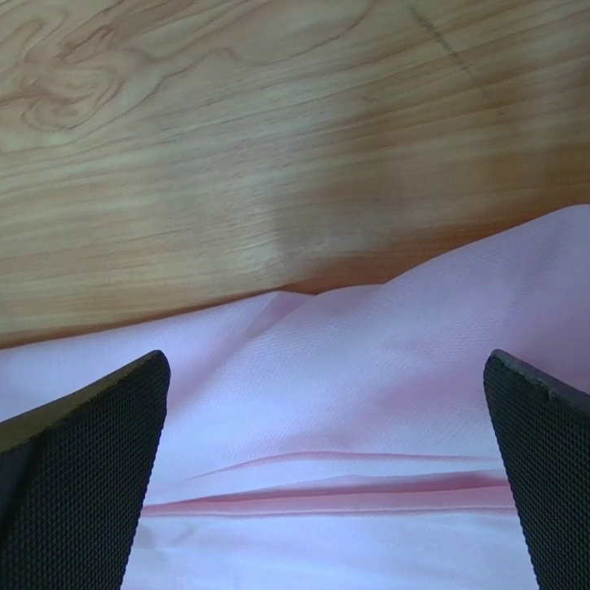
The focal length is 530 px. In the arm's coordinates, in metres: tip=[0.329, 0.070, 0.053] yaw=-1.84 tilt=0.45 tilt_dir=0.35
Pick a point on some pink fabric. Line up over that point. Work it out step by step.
Pink fabric: at (329, 486)
Where the gripper would land: (362, 287)
Offset right in the picture ≈ -0.015 m
Offset up in the picture ≈ -0.110 m
Picture right, in the arm's axes = (cos(yaw), sin(yaw)) = (cos(-1.84), sin(-1.84)) = (-0.266, -0.964)
Picture up, in the arm's axes = (-sin(yaw), cos(yaw)) = (0.964, -0.266)
Move = offset right × picture right + offset up × picture up = -0.015 × (-0.266, -0.964) + (-0.110) × (0.964, -0.266) = (-0.102, 0.044) m
Goal = tip + move = (0.329, 0.070) + (-0.102, 0.044) = (0.227, 0.114) m
Distance to move = √((-0.102)² + 0.044²) = 0.111 m
Lined up already (within 0.02 m)? 0.111 ≥ 0.02, so no
